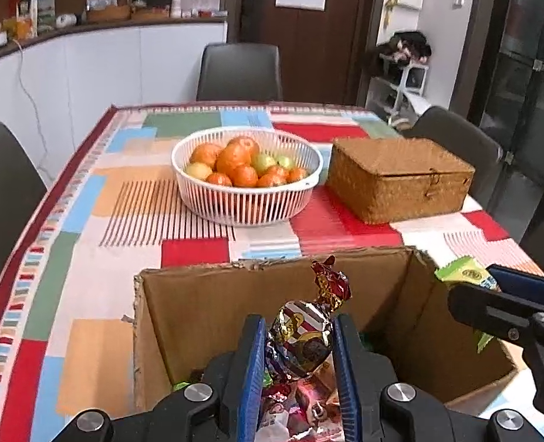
The point at (242, 162) or the point at (328, 35): which one is farther away from the camera?
A: the point at (242, 162)
B: the point at (328, 35)
B
The point at (33, 31) or the point at (504, 365): which one is farther away from the camera?
A: the point at (504, 365)
B: the point at (33, 31)
B
How far away does the point at (213, 276) sit from the point where this was shot?
A: 253 millimetres
B: 384 millimetres
A
From this vantage point, how far off is the point at (178, 323)?
A: 270 millimetres
B: 559 millimetres
C: 2401 millimetres
D: 1159 millimetres
A
Quick check: how far is the point at (242, 162) from the point at (230, 269)?
A: 368 millimetres
B: 93 millimetres
C: 184 millimetres
D: 733 millimetres
A
